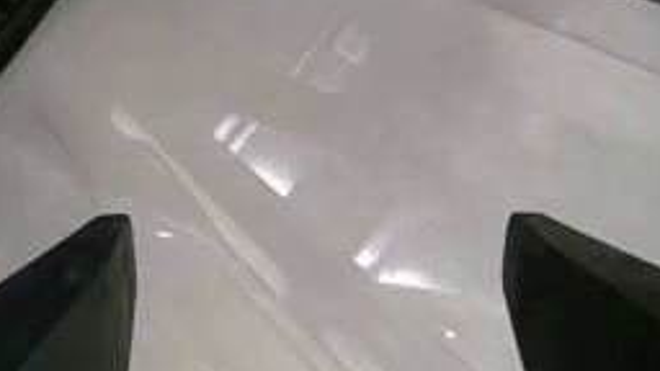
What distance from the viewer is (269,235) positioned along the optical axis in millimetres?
403

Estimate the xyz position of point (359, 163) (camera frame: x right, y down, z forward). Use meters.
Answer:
(0.013, -0.011, 0.389)

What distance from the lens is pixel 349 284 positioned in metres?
0.37

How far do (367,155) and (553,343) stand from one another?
0.966 ft

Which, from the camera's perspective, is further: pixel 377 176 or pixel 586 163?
pixel 377 176

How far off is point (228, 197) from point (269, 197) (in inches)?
1.01

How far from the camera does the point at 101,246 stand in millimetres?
93

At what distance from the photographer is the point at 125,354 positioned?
10.0 cm

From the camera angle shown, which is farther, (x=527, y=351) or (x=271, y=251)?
(x=271, y=251)

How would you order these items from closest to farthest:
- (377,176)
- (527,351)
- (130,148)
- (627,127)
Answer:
(527,351) < (627,127) < (377,176) < (130,148)

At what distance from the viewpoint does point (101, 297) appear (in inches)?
3.43

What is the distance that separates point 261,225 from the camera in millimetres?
407

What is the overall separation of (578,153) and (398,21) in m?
0.12

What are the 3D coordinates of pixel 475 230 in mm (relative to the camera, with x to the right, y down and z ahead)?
(58, 17, 348)

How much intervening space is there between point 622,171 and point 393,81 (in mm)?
115

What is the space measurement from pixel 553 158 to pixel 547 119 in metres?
0.02

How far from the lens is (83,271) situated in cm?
8.5

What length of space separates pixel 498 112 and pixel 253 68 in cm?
14.6

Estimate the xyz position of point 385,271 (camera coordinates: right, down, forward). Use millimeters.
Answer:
(22, 36, 363)

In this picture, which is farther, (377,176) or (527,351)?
(377,176)

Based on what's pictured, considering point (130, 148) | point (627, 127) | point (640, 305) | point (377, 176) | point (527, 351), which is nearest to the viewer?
point (640, 305)

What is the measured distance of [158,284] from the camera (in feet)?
1.41

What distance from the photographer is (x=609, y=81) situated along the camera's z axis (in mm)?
340
